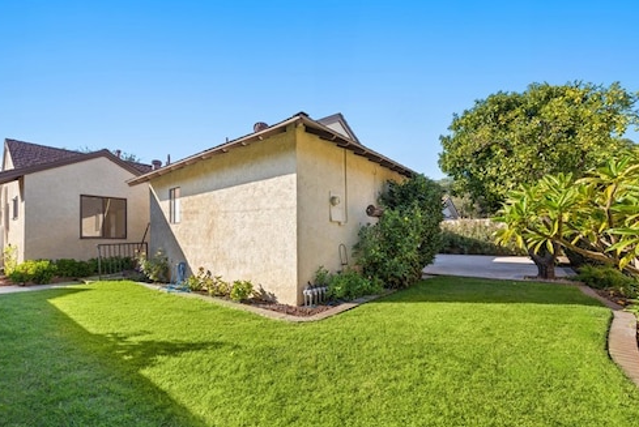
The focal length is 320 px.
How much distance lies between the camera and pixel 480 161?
12.3m

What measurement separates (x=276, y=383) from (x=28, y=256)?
42.2ft

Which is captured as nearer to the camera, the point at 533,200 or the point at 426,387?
the point at 426,387

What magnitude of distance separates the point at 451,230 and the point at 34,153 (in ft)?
83.3

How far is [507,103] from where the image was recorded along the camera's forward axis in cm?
1320

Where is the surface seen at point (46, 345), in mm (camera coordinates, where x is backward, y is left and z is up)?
(-4154, 3936, -1899)

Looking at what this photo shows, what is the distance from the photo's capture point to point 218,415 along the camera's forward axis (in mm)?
2577

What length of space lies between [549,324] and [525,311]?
0.89 m

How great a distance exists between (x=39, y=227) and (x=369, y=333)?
1303 centimetres

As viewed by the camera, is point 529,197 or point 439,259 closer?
point 529,197

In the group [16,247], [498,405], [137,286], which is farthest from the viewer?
[16,247]

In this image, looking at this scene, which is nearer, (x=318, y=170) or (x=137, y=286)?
(x=318, y=170)

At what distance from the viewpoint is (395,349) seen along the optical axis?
166 inches

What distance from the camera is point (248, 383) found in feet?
10.4

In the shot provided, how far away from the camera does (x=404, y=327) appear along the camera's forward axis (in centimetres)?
522

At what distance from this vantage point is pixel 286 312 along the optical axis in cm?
625

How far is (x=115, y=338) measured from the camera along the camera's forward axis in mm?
4545

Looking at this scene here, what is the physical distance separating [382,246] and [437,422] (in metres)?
6.54

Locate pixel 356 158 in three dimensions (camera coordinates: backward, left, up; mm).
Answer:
(-9230, -979, 1518)

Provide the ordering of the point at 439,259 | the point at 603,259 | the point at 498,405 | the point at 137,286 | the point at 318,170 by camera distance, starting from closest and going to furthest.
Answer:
the point at 498,405 < the point at 603,259 < the point at 318,170 < the point at 137,286 < the point at 439,259

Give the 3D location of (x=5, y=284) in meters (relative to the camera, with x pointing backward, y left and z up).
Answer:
(-10.05, 10.89, -2.45)

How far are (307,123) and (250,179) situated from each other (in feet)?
6.85

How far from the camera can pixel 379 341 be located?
453 centimetres
